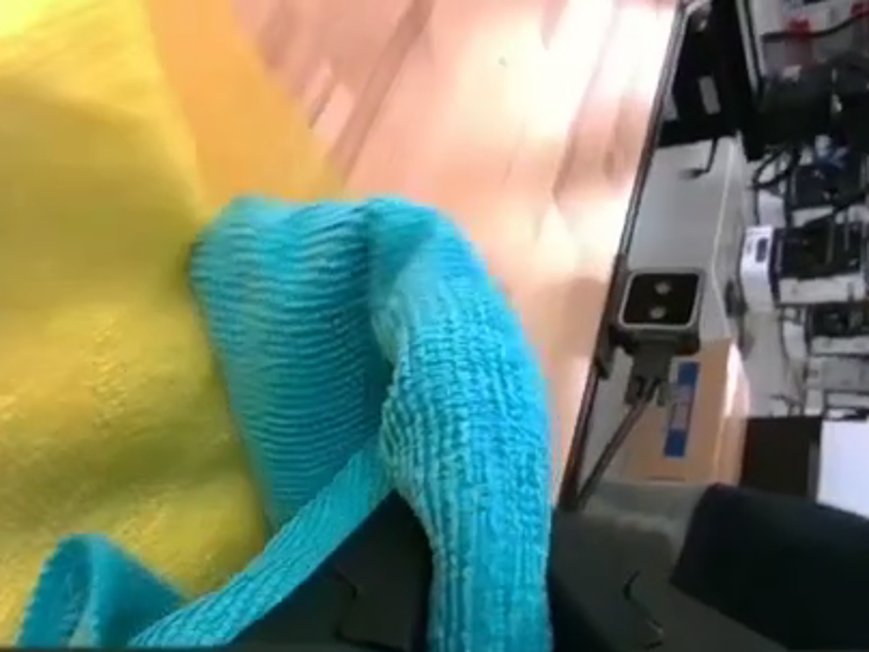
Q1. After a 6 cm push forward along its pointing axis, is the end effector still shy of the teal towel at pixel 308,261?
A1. no

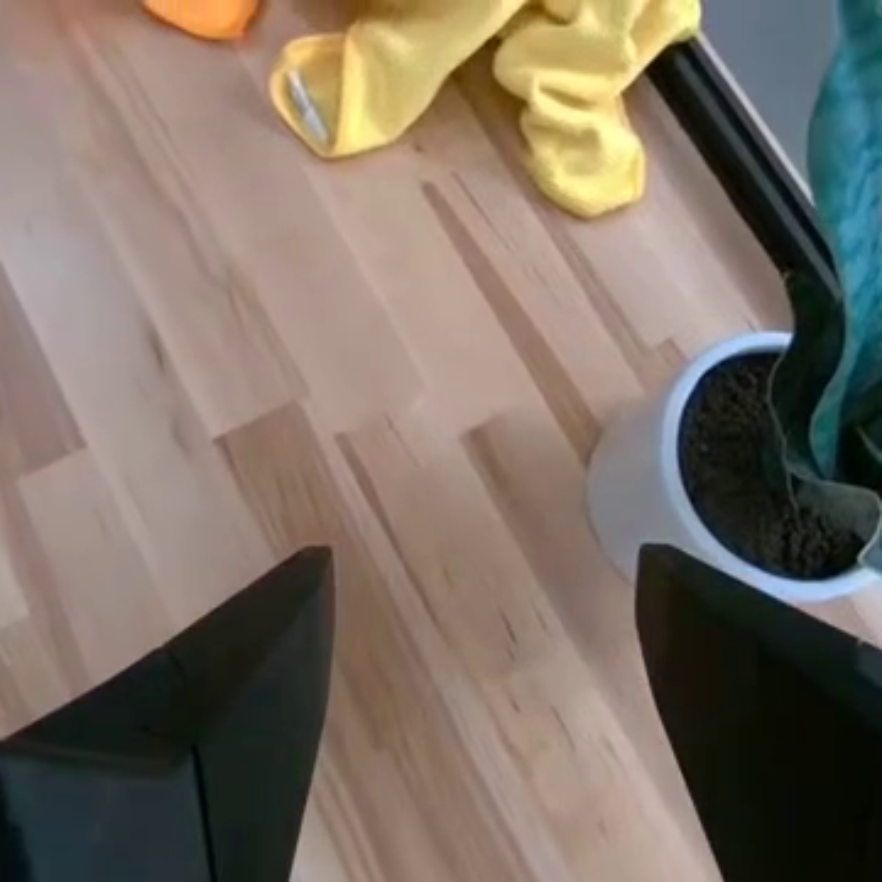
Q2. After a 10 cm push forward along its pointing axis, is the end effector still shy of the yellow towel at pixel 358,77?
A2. yes

